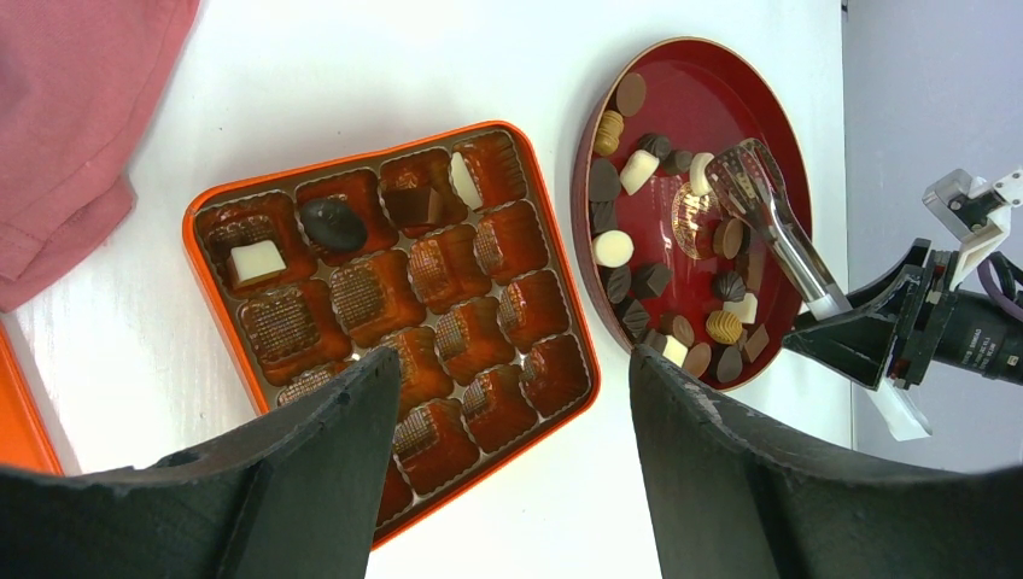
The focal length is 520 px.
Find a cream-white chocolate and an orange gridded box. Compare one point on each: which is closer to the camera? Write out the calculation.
Cream-white chocolate: at (641, 165), depth: about 39.8 cm
Orange gridded box: at (452, 292), depth: about 30.2 cm
Compare the depths: 30.2 < 39.8
Answer: orange gridded box
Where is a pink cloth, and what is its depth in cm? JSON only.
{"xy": [91, 51], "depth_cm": 20.6}
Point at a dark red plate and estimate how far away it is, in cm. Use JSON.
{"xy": [712, 107], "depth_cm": 48.4}
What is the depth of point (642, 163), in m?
0.397
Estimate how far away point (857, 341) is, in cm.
40.8
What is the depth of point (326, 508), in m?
0.090
